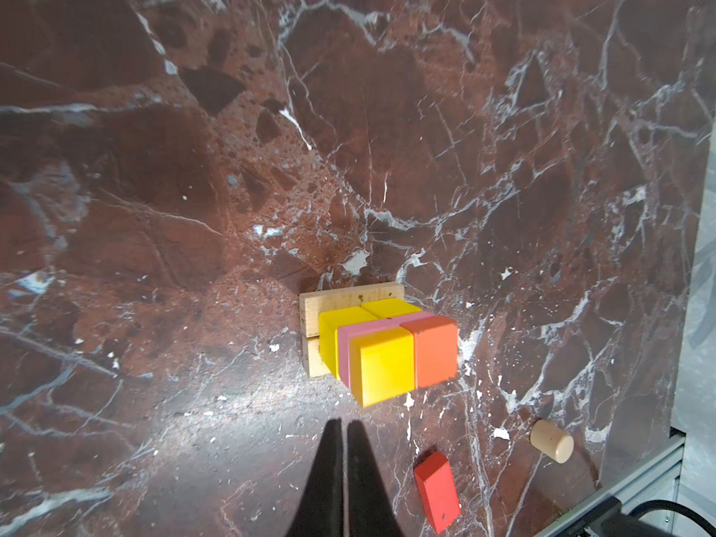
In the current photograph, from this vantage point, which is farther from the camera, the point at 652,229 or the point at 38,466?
the point at 652,229

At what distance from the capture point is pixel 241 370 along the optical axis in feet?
0.630

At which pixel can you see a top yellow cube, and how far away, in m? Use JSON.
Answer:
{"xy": [382, 367], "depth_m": 0.148}

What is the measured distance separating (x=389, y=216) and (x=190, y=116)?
0.138m

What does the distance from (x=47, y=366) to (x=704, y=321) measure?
80.3 cm

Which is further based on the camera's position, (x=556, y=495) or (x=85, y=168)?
(x=556, y=495)

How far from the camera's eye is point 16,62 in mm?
131

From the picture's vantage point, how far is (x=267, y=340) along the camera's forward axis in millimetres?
197

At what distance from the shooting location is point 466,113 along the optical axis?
24.5 centimetres

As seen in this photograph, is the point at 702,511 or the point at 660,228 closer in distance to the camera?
the point at 660,228

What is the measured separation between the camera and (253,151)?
179 mm

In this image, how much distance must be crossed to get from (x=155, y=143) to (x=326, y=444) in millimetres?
163

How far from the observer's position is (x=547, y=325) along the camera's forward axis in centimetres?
32.9

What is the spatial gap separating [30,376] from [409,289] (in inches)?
9.02

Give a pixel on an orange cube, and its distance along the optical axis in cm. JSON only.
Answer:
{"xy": [435, 350], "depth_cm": 16.2}

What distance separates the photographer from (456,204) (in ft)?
0.825

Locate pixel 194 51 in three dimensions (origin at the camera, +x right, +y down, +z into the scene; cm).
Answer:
(-8.8, -10.9, 15.9)

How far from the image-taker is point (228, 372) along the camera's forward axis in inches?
7.43

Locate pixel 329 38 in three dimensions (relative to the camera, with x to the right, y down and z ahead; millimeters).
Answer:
(-19, -136, 189)

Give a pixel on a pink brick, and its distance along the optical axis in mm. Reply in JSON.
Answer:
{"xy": [345, 353], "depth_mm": 159}
